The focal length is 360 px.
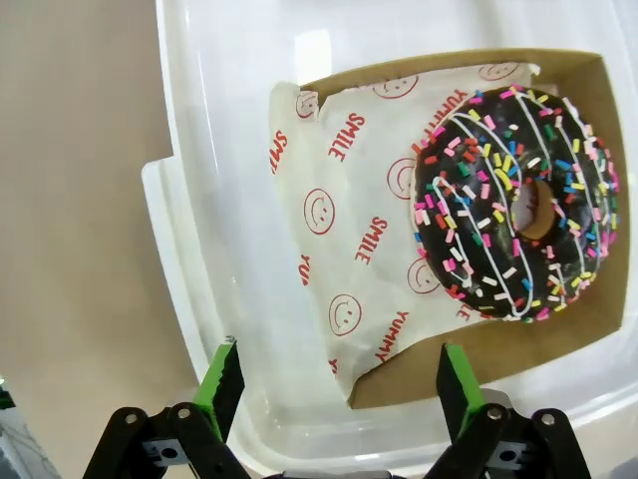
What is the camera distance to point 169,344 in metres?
0.197

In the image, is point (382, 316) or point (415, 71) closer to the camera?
point (415, 71)

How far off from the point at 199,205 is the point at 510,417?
0.485 ft

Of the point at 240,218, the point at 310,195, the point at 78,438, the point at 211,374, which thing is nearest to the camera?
the point at 211,374

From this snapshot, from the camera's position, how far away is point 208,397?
0.335ft

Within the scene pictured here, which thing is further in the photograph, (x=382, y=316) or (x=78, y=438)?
(x=78, y=438)

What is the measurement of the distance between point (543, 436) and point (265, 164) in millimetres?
150

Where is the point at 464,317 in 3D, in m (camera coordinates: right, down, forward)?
(0.072, 0.035, 0.168)

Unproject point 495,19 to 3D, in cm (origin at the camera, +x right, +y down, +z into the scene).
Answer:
(8.4, -10.9, 13.3)

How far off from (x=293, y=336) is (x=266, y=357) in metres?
0.020

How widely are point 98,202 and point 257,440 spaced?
16.4 centimetres

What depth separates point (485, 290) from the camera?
12.6cm

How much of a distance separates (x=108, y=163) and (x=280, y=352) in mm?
141

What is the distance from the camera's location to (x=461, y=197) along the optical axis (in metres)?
0.119

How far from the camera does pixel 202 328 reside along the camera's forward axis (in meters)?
0.160

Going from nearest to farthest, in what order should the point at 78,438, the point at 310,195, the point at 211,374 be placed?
1. the point at 211,374
2. the point at 310,195
3. the point at 78,438

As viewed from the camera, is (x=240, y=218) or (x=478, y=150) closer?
(x=478, y=150)

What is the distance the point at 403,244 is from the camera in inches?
6.29

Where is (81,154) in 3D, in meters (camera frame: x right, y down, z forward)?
(-0.137, -0.054, 0.170)

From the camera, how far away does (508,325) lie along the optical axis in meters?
0.160

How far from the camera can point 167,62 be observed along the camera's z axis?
0.134 meters

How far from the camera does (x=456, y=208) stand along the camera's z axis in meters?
0.121

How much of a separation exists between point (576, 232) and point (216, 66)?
17.2cm
